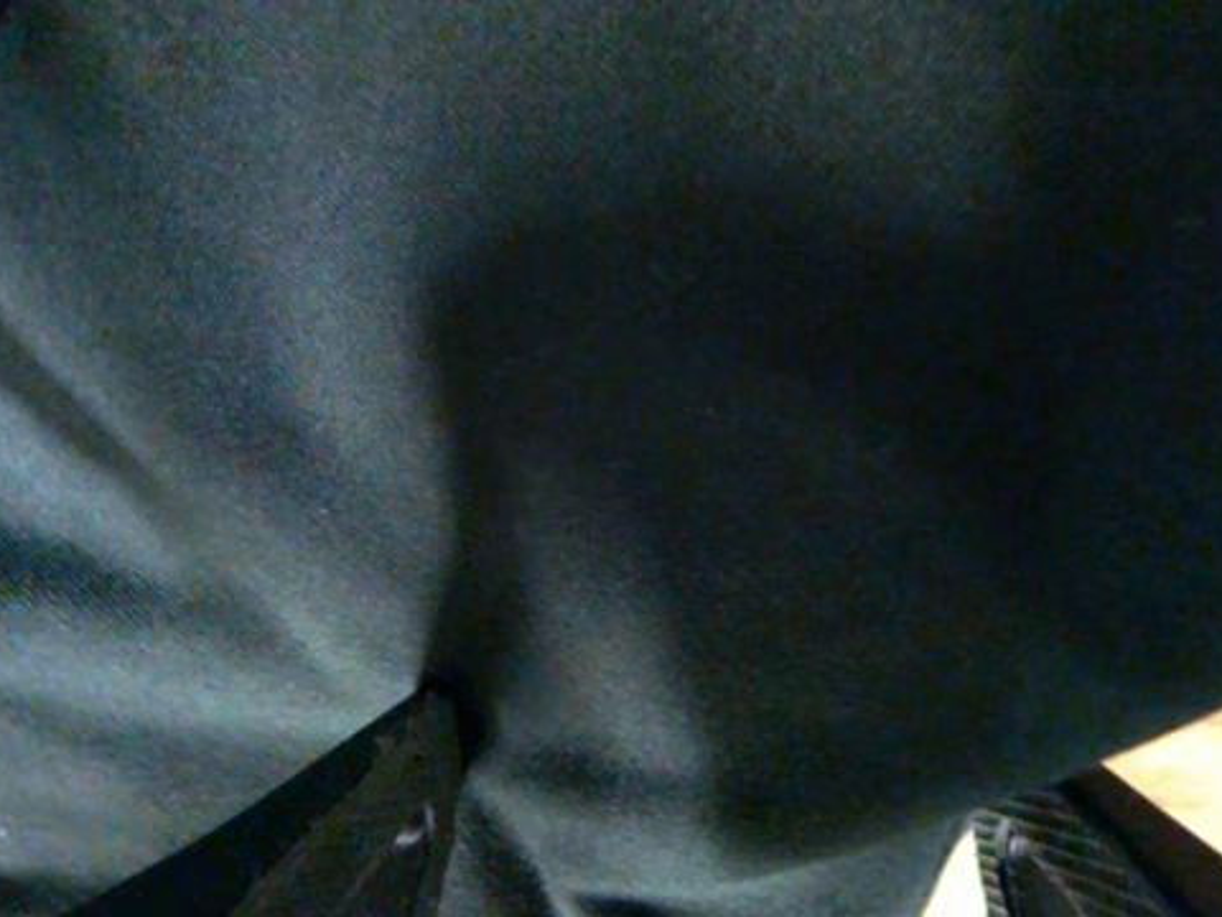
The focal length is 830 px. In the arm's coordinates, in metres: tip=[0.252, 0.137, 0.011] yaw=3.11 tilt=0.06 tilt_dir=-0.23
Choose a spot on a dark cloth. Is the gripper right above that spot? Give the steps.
Dark cloth: pixel (838, 390)
Spot straight below the gripper: (713, 757)
Error right in the picture ~ 0.011 m
Error up in the picture ~ 0.043 m
Picture right, in the arm's axes = (cos(yaw), sin(yaw)) = (cos(3.11), sin(3.11)) = (-1.000, 0.032)
Picture up, in the arm's axes = (-sin(yaw), cos(yaw)) = (-0.032, -1.000)
Move = error right * picture right + error up * picture up = 0.011 * (-1.000, 0.032) + 0.043 * (-0.032, -1.000) = (-0.012, -0.043) m
New position = tip + move = (0.252, 0.137) + (-0.012, -0.043) = (0.240, 0.094) m
Distance to move = sqrt((-0.012)**2 + (-0.043)**2) = 0.045 m
Lined up (within 0.02 m)? 0.045 >= 0.02, so no
